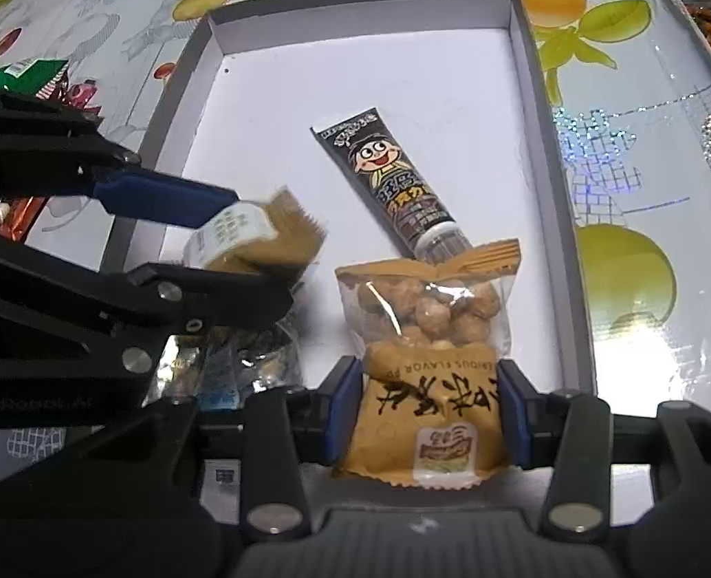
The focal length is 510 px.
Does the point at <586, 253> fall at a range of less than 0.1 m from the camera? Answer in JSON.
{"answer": false}
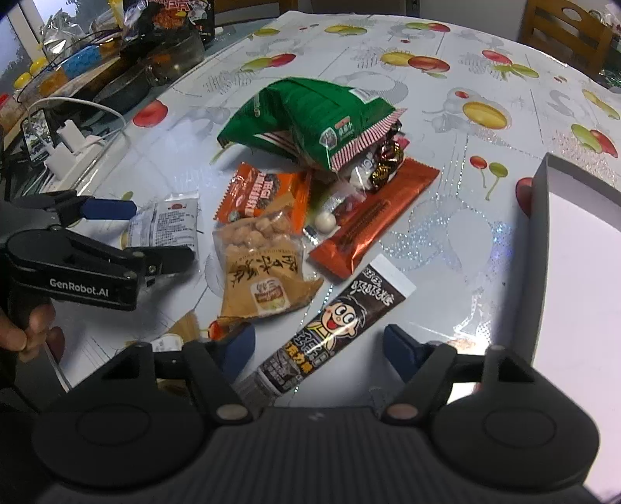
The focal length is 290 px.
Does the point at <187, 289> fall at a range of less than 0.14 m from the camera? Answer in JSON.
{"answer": false}
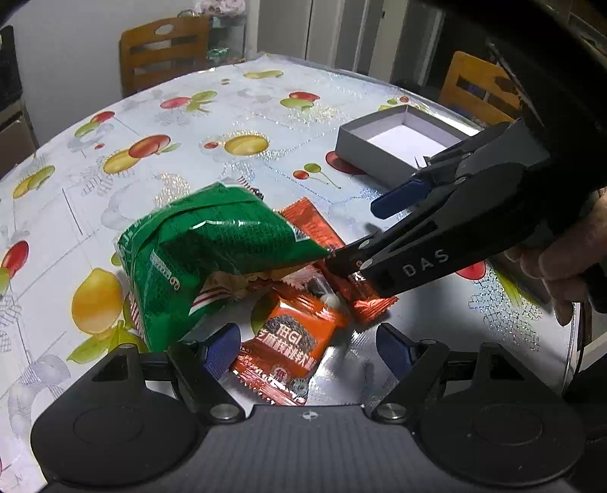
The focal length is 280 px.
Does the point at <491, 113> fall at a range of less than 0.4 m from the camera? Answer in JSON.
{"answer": false}
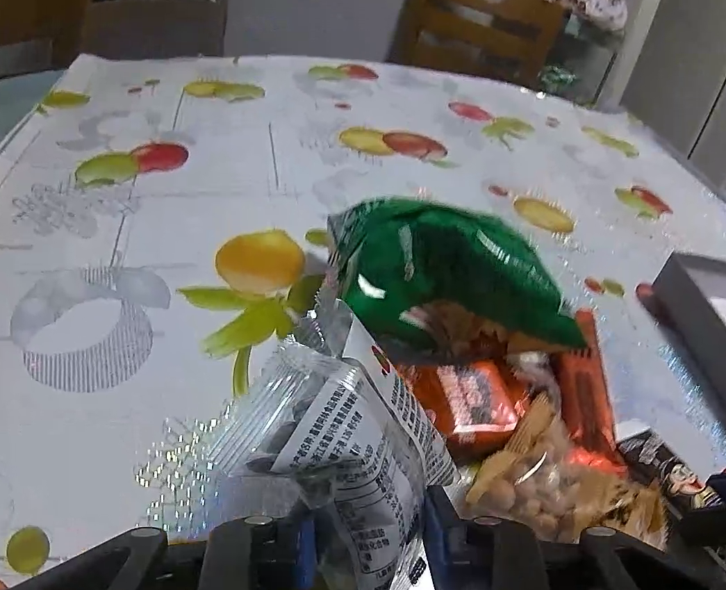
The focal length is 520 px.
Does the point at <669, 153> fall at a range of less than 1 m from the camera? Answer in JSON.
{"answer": true}
